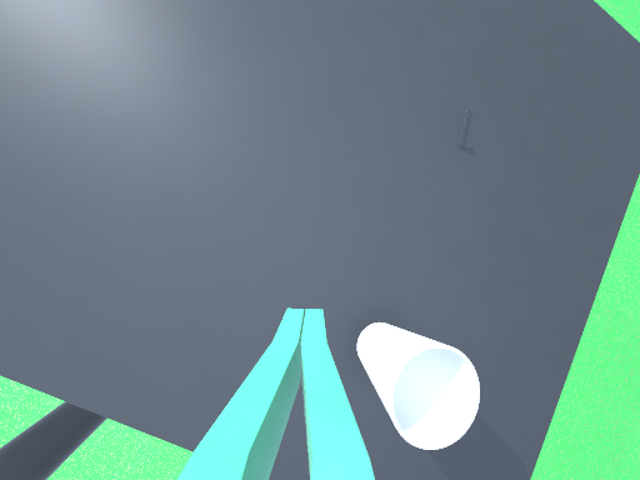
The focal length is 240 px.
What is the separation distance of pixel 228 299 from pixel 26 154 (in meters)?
0.249

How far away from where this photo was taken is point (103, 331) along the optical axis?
0.251 meters

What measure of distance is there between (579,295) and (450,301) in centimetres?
22.7

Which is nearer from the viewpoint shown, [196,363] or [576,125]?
[196,363]

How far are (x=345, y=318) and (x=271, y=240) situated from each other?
0.132 meters

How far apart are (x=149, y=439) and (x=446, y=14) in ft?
5.347

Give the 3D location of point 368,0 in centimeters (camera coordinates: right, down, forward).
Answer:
(6.5, -32.6, 33.0)

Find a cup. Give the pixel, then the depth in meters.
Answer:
(421, 386), 0.256 meters

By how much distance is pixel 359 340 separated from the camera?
0.975 feet

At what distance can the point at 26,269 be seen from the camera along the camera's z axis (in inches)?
9.49

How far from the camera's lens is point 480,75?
0.360 m

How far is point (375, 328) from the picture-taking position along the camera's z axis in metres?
0.287

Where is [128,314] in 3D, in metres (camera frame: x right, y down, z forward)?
(-0.203, 0.079, 0.256)

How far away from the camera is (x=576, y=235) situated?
380 millimetres

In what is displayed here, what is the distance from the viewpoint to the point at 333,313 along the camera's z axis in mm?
299

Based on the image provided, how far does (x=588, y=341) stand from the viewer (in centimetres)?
151.0

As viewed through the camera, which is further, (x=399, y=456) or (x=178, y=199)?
(x=399, y=456)

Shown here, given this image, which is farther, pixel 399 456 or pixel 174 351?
pixel 399 456
